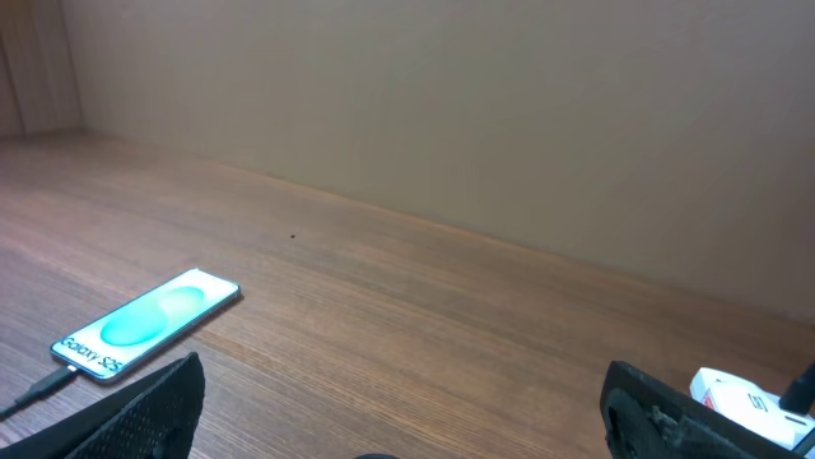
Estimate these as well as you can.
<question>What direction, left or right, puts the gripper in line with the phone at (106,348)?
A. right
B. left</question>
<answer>B</answer>
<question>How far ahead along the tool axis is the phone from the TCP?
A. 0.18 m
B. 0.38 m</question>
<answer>A</answer>
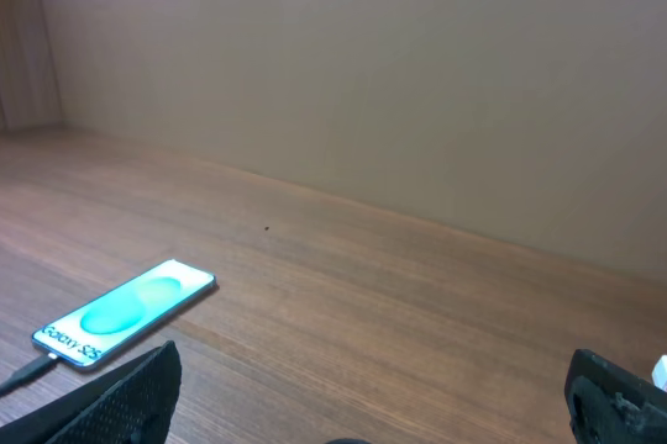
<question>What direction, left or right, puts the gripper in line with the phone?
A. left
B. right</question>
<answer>A</answer>
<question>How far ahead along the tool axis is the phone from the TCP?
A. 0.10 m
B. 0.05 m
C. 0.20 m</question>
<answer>C</answer>
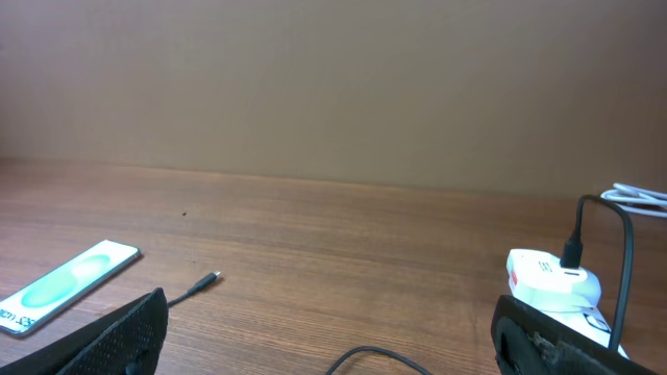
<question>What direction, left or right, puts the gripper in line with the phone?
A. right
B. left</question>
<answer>B</answer>
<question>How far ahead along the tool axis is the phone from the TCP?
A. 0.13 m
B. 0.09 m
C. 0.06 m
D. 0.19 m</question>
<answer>D</answer>
